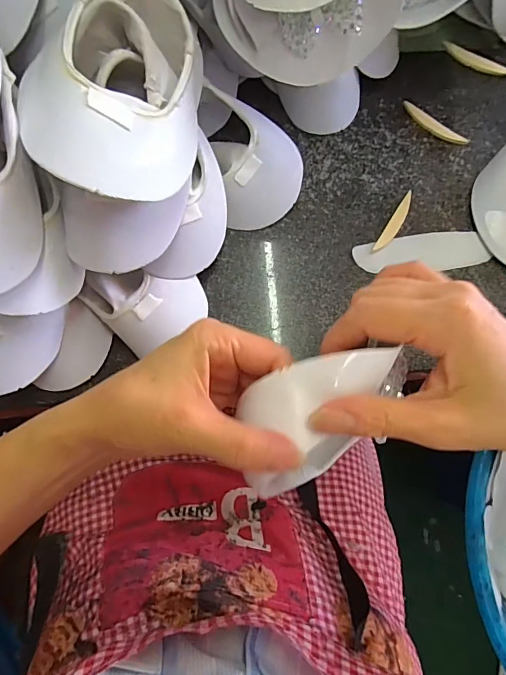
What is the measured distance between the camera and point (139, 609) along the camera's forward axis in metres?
0.323

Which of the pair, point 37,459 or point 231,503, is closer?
point 37,459

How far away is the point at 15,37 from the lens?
256 millimetres

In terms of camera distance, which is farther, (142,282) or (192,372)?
(142,282)

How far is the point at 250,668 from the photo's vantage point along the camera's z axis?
221 millimetres

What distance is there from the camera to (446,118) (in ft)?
1.413

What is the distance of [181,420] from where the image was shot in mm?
196

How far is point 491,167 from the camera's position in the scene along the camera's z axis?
40.1 cm

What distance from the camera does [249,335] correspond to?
0.733 ft

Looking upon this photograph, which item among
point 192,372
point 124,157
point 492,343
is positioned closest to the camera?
point 492,343

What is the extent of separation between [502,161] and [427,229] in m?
0.089

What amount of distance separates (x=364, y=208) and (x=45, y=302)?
290 mm

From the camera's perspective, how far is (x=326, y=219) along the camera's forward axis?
40.1cm

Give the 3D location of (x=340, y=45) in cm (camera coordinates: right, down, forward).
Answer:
(6.4, -21.5, 31.1)

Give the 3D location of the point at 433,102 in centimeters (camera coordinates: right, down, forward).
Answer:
(18.6, -24.2, 43.6)

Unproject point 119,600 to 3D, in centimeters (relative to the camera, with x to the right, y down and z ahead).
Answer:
(-10.1, 19.9, 32.6)

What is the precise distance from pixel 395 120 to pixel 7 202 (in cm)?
37.0

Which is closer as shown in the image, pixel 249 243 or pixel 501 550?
pixel 249 243

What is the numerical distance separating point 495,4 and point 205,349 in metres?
0.448

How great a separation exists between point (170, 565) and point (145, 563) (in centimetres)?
2.1

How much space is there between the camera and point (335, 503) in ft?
1.494

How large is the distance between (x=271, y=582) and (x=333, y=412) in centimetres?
21.9

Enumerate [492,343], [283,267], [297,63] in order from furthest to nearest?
1. [283,267]
2. [297,63]
3. [492,343]
